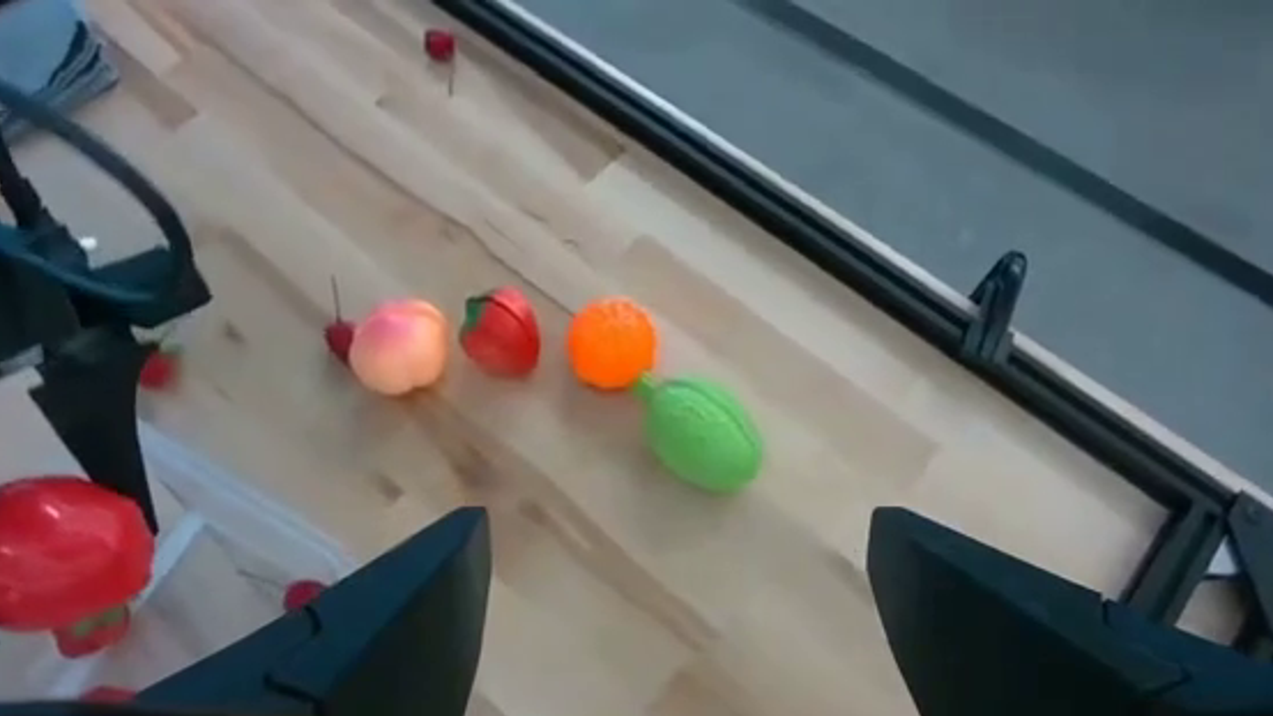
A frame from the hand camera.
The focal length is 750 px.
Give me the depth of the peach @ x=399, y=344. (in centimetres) 40.4 centimetres
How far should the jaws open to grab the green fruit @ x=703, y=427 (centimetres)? 5.9 centimetres
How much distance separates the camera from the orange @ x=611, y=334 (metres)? 0.414 metres
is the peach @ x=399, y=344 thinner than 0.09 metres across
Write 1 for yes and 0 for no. 1
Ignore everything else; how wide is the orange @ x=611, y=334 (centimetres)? 4.7 centimetres
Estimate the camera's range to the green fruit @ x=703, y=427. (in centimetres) 38.6 centimetres
